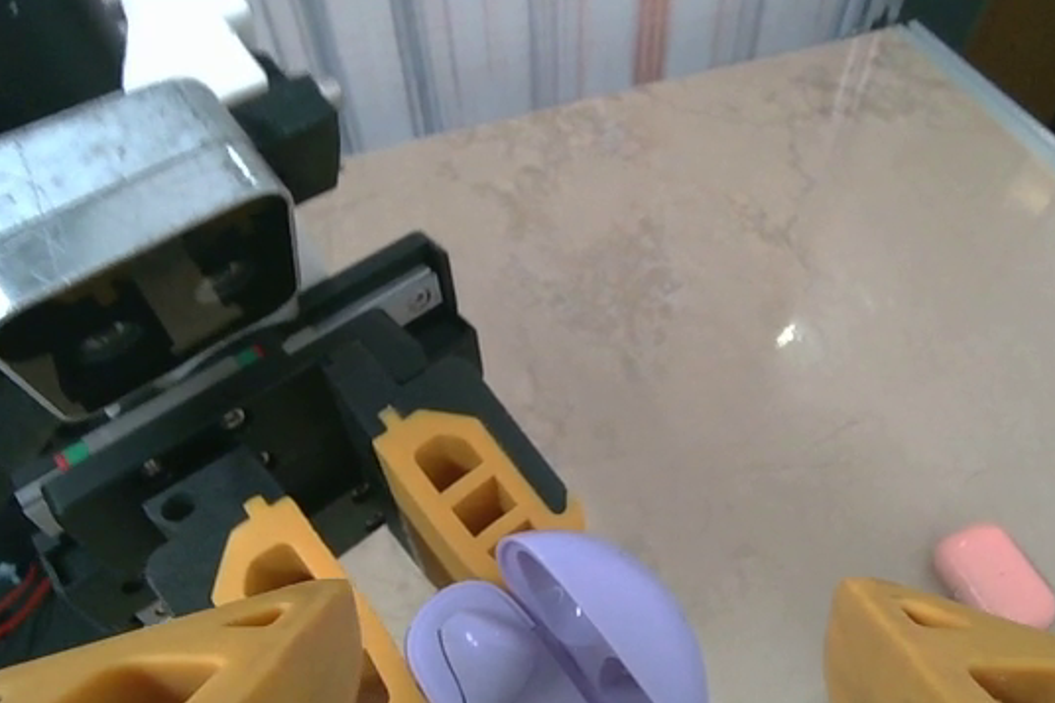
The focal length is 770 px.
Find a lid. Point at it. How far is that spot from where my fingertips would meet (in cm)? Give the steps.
Where the fingertips would meet: at (603, 631), depth ≈ 9.4 cm
Lid: at (628, 640), depth ≈ 11.7 cm
Forward = object depth - fingertip depth = 11.7 - 9.4 = 2.3 cm
Right of the fingertips ≈ 0.4 cm
Down from the fingertips ≈ 1.0 cm
Total distance = √(forward² + right² + down²) = √(2.3² + 0.4² + 1.0²) = 2.5 cm
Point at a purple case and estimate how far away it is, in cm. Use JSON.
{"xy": [567, 670], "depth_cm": 12.6}
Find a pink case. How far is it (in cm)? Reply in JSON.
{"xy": [983, 568], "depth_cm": 40.6}
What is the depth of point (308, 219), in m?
0.579
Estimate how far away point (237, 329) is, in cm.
13.2
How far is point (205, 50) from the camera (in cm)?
11.9
